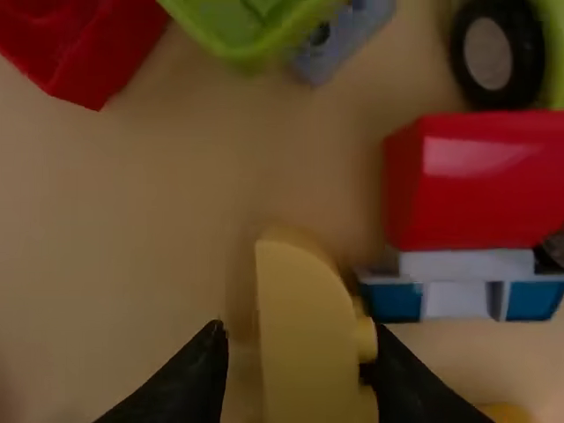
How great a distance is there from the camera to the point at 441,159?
67 mm

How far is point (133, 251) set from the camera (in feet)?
0.338

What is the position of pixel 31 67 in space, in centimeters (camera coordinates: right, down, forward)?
(-6.0, -3.4, 7.9)

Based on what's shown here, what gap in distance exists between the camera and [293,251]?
76 mm

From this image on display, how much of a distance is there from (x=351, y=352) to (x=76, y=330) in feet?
0.283

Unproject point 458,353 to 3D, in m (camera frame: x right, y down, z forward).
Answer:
(0.049, 0.040, 0.099)

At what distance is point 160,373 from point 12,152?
8.5cm

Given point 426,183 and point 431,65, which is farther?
point 431,65

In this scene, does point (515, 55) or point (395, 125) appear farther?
point (395, 125)

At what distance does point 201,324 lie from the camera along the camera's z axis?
10.3cm

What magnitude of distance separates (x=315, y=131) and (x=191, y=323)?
0.068 m

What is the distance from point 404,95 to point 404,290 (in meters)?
0.053

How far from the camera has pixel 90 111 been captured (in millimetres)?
100

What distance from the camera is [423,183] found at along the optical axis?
0.069 meters

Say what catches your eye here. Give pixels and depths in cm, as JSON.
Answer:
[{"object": "green block", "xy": [256, 21], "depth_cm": 7.7}, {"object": "red block", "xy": [480, 181], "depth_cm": 6.7}, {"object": "black wheel", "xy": [489, 53], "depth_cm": 8.0}, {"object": "yellow curved block", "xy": [308, 338], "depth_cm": 7.6}]

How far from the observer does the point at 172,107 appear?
0.099m

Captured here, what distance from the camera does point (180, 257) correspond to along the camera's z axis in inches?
4.01
